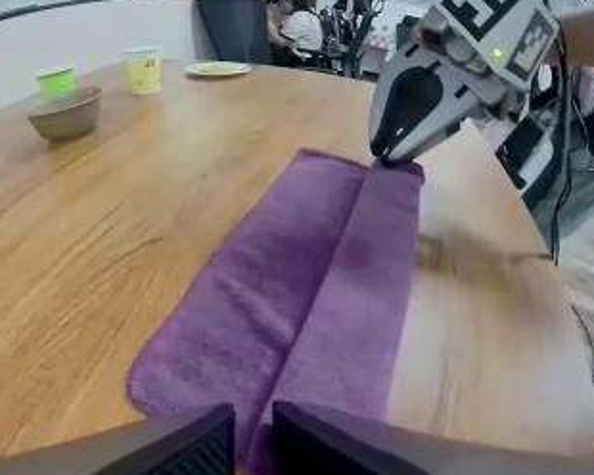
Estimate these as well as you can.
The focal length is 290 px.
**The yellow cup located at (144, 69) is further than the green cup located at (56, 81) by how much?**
approx. 9.0 centimetres

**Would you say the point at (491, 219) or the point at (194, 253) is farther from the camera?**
the point at (491, 219)

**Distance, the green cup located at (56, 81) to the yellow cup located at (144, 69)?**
approx. 15.5 centimetres

